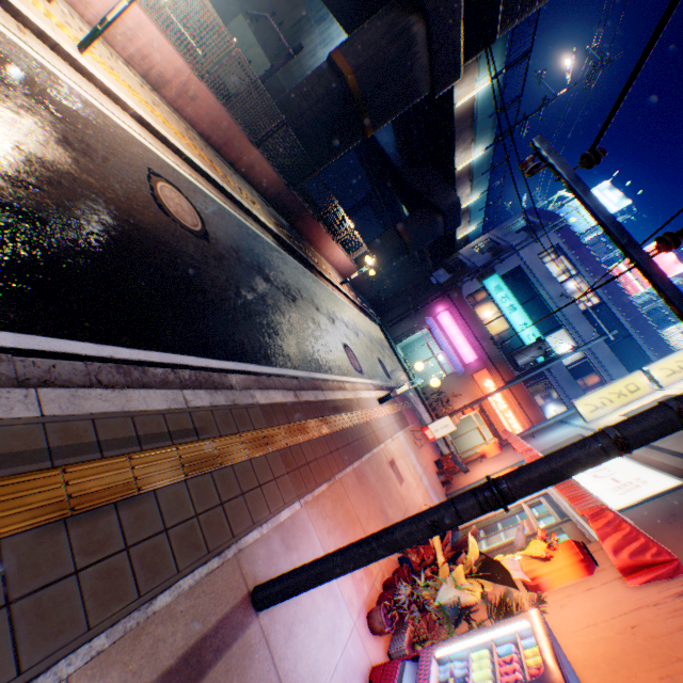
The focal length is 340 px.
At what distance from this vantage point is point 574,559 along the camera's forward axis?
179 inches

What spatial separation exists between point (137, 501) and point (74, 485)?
18.9 inches

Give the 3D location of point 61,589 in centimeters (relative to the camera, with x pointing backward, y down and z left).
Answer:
(-200, 145, 164)

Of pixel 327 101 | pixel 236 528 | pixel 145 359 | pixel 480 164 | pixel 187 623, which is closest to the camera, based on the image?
pixel 187 623

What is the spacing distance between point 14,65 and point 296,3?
751 inches

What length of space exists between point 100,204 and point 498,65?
61.0ft

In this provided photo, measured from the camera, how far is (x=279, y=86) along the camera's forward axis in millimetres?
20875

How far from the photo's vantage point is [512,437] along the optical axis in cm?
1209

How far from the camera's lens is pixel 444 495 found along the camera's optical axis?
1337 centimetres

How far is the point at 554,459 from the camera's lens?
8.28ft

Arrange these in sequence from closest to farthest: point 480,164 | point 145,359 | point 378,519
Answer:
point 145,359 < point 378,519 < point 480,164

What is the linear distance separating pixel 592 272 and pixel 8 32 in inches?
1196

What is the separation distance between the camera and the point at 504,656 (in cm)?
340

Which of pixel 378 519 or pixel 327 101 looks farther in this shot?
pixel 327 101

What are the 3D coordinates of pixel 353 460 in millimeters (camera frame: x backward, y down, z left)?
(-7039, 2453, -253)

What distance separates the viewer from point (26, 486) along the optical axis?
211cm

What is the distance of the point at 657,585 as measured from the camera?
14.1 ft

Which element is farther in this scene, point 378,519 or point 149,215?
point 378,519

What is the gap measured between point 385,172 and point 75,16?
23375 millimetres

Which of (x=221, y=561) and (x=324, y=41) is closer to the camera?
(x=221, y=561)

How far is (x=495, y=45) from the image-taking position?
1455 centimetres

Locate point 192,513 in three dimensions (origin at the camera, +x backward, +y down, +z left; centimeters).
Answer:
(-304, 153, 132)

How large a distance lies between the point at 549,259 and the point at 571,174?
2789 centimetres
